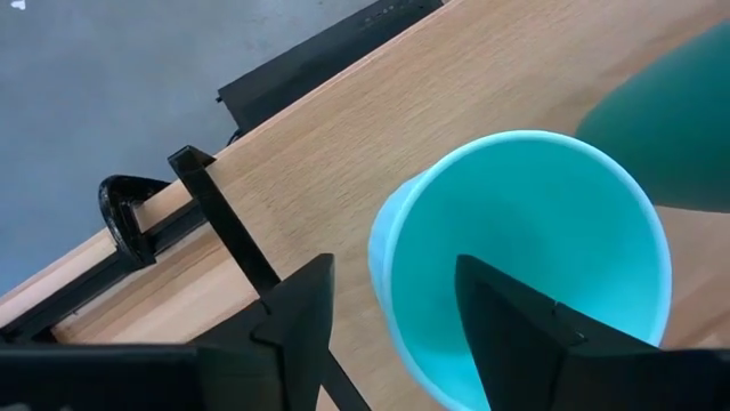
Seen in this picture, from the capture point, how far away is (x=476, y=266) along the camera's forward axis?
9.4cm

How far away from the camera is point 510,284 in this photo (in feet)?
0.272

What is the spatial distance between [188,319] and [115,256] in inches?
3.19

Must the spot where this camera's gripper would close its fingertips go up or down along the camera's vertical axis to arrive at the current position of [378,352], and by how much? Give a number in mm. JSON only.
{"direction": "down", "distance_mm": 56}

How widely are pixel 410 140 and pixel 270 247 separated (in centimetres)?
9.2

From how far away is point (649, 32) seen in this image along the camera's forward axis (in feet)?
0.676

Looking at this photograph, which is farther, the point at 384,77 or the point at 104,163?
the point at 104,163

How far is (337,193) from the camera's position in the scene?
19.5cm

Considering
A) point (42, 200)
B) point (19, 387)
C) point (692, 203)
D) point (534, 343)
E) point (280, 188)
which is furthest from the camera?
point (42, 200)

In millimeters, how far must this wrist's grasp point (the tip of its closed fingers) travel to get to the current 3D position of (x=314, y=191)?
97

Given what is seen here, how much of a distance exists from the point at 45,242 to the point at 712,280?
151.9 centimetres

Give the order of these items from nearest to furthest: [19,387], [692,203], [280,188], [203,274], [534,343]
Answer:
[19,387]
[534,343]
[692,203]
[280,188]
[203,274]

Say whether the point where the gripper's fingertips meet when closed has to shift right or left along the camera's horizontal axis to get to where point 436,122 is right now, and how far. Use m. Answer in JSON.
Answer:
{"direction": "right", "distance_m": 0.027}

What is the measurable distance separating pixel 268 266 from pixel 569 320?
12.7 centimetres

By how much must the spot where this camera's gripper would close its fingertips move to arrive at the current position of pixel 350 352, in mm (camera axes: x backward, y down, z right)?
(-84, 56, -19)

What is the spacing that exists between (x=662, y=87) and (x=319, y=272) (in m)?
0.148

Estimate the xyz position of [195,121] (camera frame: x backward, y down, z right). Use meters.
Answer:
(-1.145, -0.272, -0.535)

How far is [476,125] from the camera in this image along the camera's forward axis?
200 mm

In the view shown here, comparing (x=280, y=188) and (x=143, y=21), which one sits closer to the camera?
(x=280, y=188)

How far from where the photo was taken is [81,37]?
1127mm

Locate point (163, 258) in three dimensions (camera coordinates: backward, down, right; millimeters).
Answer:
(-328, 44, -182)

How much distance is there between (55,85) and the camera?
3.670ft

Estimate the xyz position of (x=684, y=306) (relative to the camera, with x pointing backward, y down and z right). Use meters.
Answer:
(-0.354, 0.095, 0.308)

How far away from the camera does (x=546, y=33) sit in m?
0.203

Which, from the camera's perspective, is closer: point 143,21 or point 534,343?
point 534,343

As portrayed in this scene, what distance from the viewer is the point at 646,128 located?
0.147m

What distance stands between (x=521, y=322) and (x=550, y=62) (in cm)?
18.2
